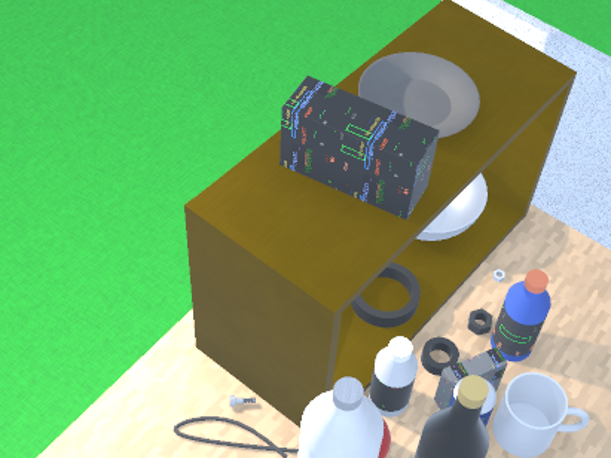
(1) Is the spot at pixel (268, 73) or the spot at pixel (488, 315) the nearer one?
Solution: spot at pixel (488, 315)
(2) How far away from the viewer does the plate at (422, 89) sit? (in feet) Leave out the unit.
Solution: 4.1
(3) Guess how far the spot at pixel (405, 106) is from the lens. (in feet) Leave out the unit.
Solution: 4.0
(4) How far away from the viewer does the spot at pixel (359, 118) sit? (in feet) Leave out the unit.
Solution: 3.5
